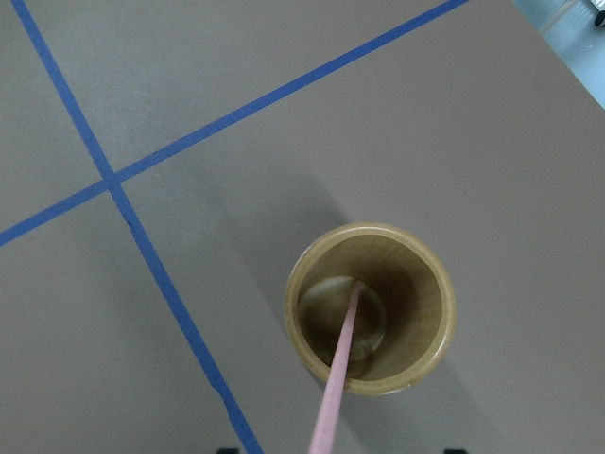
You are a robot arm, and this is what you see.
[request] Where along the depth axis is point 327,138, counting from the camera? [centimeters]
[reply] 36.7 cm
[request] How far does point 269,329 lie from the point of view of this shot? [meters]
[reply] 0.325 m
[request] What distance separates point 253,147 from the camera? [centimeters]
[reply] 36.3 cm
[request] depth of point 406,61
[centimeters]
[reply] 38.9 cm
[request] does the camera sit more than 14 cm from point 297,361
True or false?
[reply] true
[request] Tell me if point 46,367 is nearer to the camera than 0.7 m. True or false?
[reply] true
